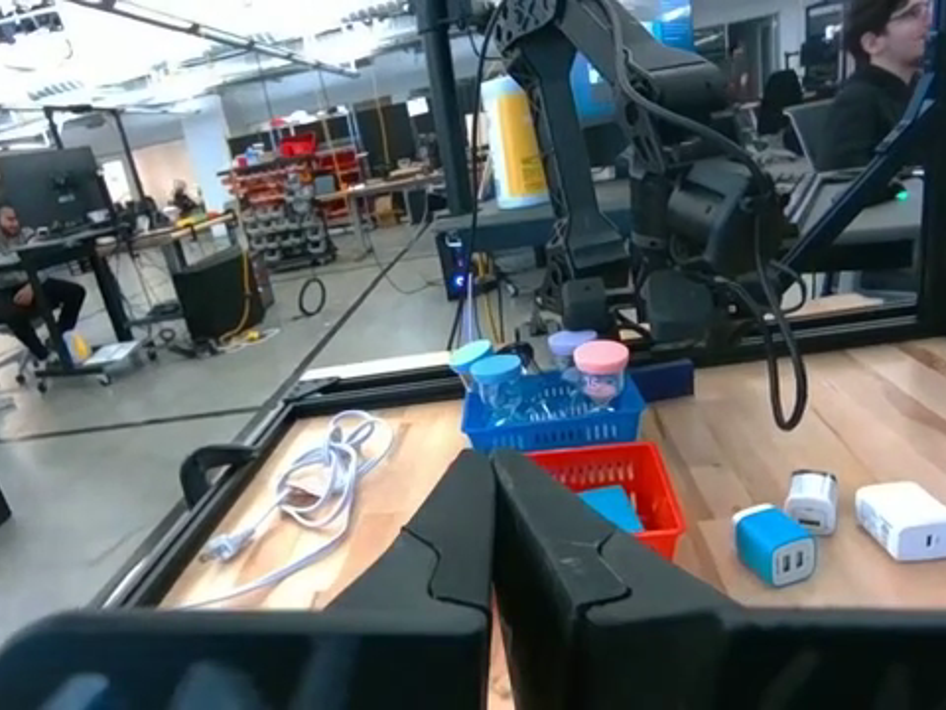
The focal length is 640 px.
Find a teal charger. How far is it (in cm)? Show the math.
Pixel: (773, 541)
Endpoints: (749, 568), (795, 522)
Size in pixels = sqrt((795 - 749)^2 + (568 - 522)^2) = 65 px
True size: about 3.9 cm
Distance = focal length * true size / size in pixels = 640 * 3.9 / 65 = 38.4 cm
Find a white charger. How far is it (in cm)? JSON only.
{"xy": [913, 525], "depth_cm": 36.9}
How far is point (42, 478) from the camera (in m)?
2.84
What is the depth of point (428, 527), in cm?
7.4
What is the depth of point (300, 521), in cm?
54.6
